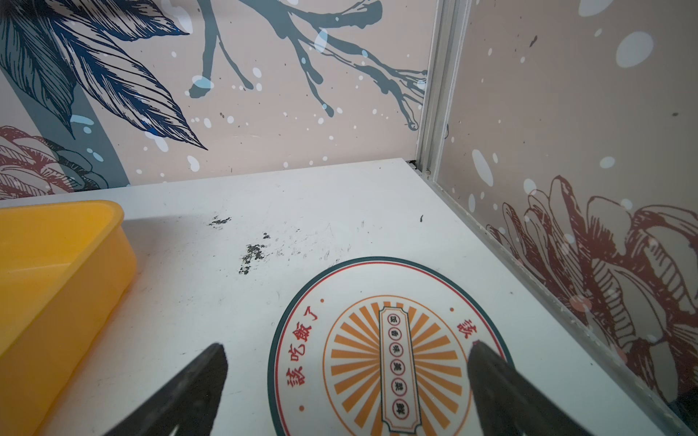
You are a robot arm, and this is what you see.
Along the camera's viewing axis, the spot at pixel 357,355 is 20 centimetres out.
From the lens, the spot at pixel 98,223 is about 26 centimetres away.
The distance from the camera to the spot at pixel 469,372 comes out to 10 centimetres.
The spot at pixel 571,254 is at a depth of 27 centimetres.
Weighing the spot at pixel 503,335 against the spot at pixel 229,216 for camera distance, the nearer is the spot at pixel 503,335.
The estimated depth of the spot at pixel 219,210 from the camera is 37 centimetres.
